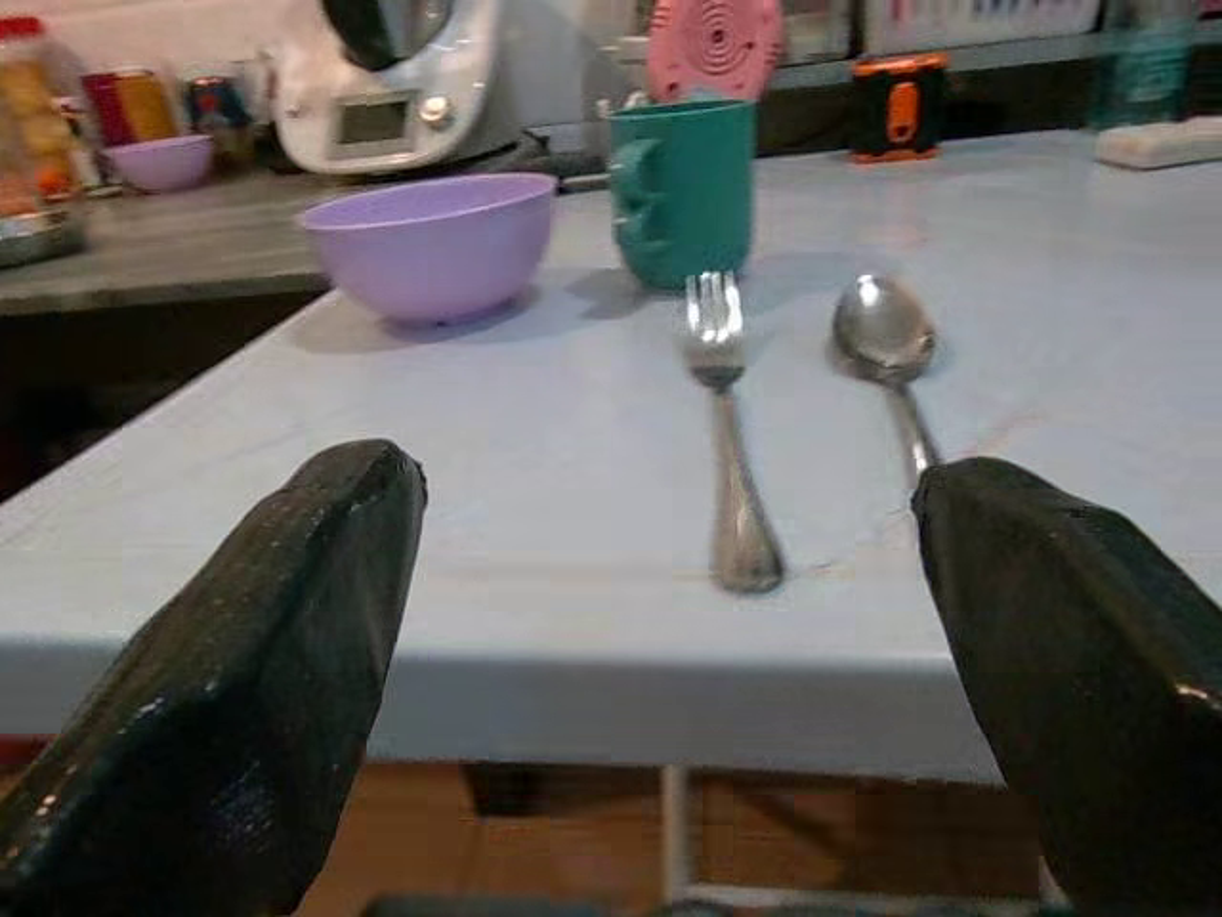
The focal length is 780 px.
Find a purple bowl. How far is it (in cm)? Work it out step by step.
Pixel: (443, 249)
Edges: (325, 265), (548, 237)
Size in pixels = sqrt((548 - 325)**2 + (265 - 237)**2) = 225 px
True size ~ 11.8 cm
Distance = focal length * true size / size in pixels = 780 * 11.8 / 225 = 40.9 cm
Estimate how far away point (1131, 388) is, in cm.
27.7
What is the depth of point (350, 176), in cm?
97.2
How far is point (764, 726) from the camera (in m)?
0.183
